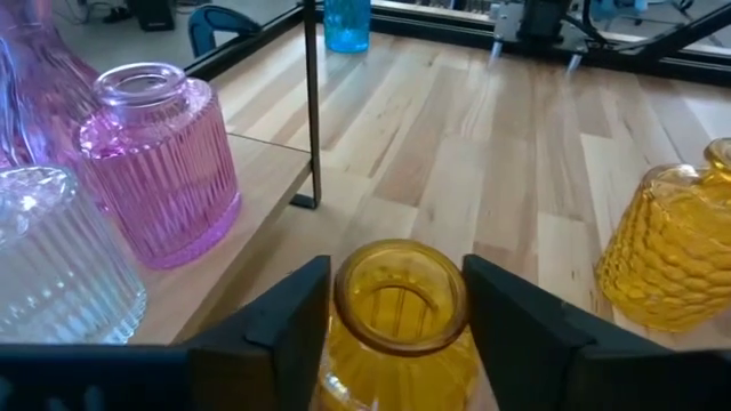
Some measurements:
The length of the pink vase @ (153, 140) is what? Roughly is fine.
Somewhere around 9 centimeters.
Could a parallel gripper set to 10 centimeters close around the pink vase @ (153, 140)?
Yes.
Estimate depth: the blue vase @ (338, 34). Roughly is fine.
Somewhere near 50 centimeters.
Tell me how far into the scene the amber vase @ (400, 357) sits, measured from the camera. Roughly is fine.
Approximately 9 centimeters.
